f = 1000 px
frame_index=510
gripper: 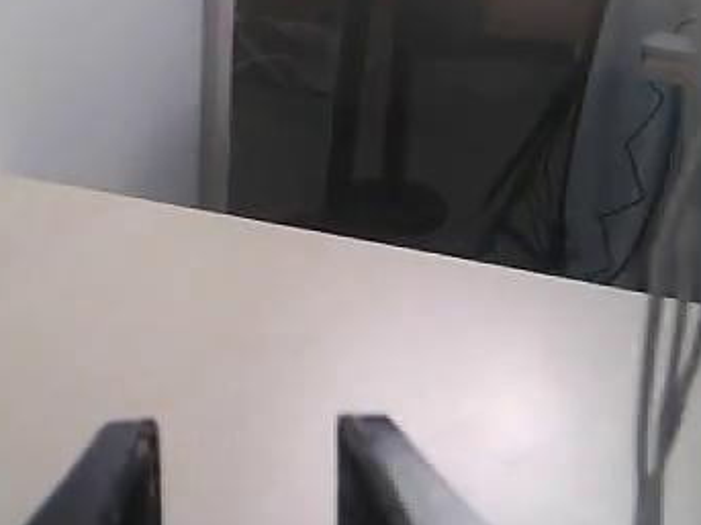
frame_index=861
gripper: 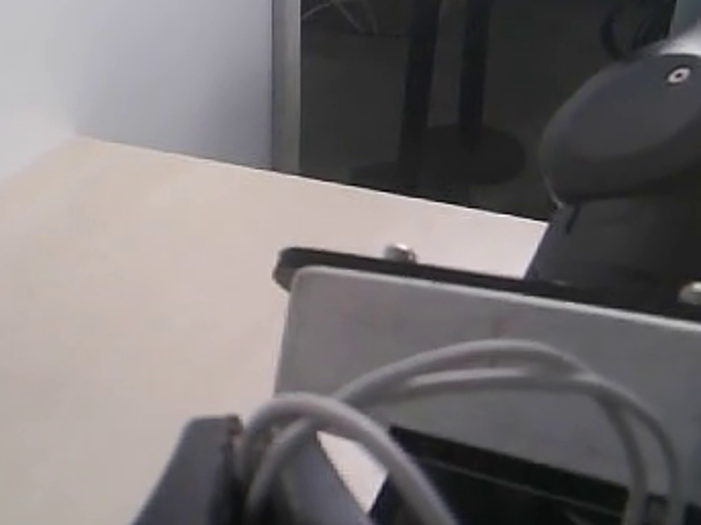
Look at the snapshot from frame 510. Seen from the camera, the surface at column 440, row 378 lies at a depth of 74.6 centimetres.
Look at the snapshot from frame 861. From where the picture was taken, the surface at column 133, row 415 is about 67.6 centimetres away.
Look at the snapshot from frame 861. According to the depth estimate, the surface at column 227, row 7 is 138.1 centimetres from the camera.
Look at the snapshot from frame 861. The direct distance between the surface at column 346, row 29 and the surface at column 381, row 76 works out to 32.9 centimetres.
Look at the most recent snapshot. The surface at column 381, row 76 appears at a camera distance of 326.6 centimetres.
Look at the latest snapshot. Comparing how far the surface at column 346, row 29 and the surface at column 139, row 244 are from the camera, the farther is the surface at column 346, row 29.
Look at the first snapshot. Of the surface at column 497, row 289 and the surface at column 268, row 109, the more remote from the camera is the surface at column 268, row 109.
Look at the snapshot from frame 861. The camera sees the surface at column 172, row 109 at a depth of 128.3 centimetres.
